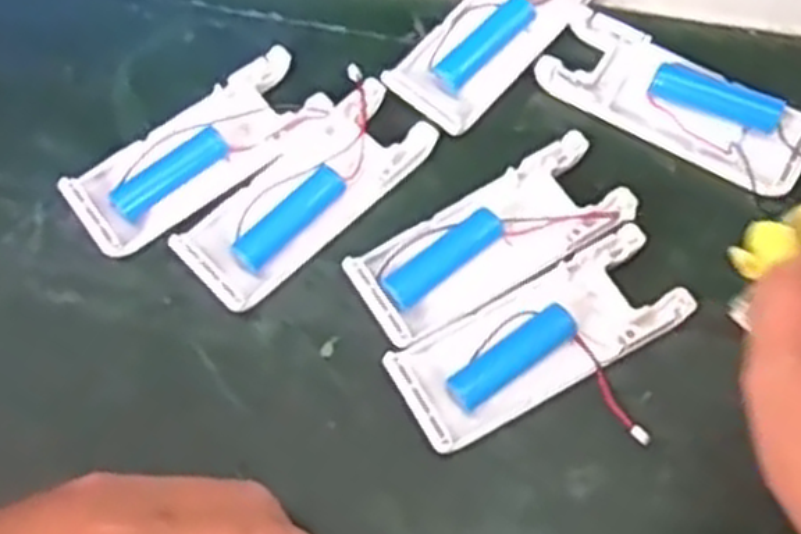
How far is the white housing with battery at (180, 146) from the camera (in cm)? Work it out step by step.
Edge pixels: (63, 198), (290, 54)
True size ≈ 10.7 cm
Apparent size = √((290 - 63)² + (198 - 54)²) = 269 px
Focal length ≈ 1020 px
Depth = focal length · true size / apparent size = 1020 · 10.7 / 269 = 40.6 cm
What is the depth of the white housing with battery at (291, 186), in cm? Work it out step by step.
Edge pixels: (214, 295), (422, 120)
True size ≈ 10.4 cm
Apparent size = √((422 - 214)² + (295 - 120)²) = 272 px
Depth = focal length · true size / apparent size = 1020 · 10.4 / 272 = 39.0 cm
